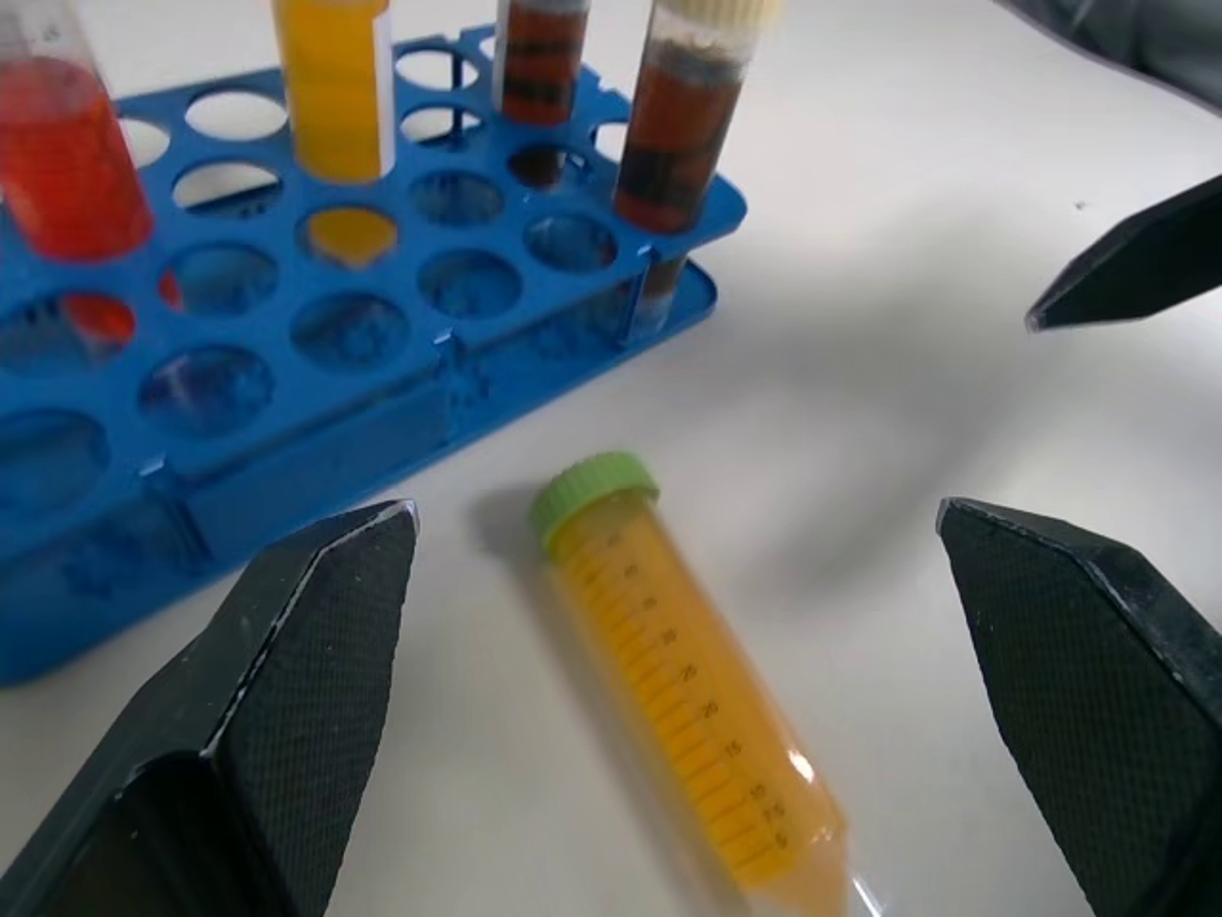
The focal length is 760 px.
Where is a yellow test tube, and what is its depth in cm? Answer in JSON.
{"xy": [774, 826], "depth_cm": 15.3}
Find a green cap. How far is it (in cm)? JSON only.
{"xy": [604, 476], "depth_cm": 19.1}
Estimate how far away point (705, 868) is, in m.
0.17
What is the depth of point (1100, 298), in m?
0.19
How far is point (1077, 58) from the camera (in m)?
0.51
